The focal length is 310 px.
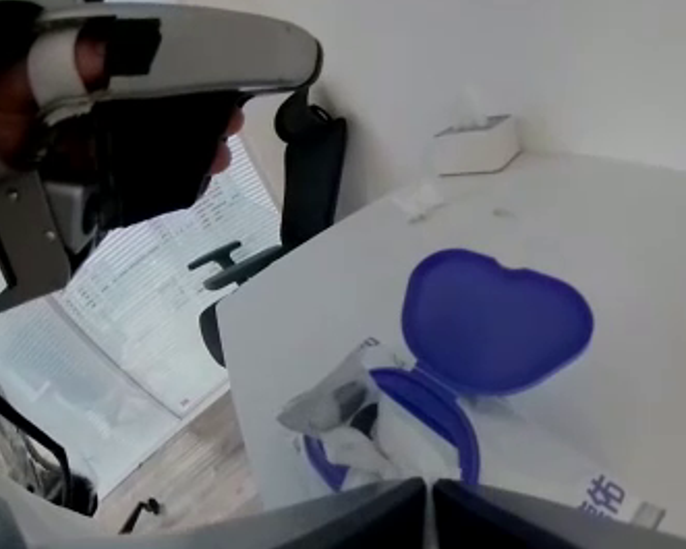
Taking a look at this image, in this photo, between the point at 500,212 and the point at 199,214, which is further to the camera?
the point at 199,214

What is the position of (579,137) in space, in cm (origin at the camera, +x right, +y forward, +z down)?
(35.8, 40.1, -24.1)

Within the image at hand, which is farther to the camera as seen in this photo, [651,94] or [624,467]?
[651,94]

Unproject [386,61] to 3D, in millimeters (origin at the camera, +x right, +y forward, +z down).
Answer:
(78, 720, -527)

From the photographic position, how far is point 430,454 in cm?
12.1

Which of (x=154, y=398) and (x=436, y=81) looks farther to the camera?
(x=154, y=398)

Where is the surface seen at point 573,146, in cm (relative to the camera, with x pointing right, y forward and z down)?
(35.9, 41.8, -23.2)

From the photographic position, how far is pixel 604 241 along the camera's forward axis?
23.2cm

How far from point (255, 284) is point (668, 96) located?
0.629 meters

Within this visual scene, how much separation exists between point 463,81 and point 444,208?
0.331m

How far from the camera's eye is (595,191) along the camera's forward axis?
30.7 cm

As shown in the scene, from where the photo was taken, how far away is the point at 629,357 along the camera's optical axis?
0.137m

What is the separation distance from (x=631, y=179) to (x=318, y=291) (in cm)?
42.9

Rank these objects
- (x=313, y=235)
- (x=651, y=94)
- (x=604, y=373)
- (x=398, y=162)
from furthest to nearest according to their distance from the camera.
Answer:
(x=313, y=235) > (x=398, y=162) > (x=651, y=94) > (x=604, y=373)

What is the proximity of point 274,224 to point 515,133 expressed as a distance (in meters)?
1.205

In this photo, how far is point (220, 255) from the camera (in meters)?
1.292

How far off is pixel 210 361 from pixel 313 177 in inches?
42.62

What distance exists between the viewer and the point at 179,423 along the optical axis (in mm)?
1641

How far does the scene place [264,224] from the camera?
4.992ft

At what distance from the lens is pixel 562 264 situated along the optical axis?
23.4 centimetres

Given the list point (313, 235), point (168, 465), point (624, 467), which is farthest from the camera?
point (168, 465)

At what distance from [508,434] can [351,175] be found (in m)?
1.210

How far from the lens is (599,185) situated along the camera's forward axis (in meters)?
0.314
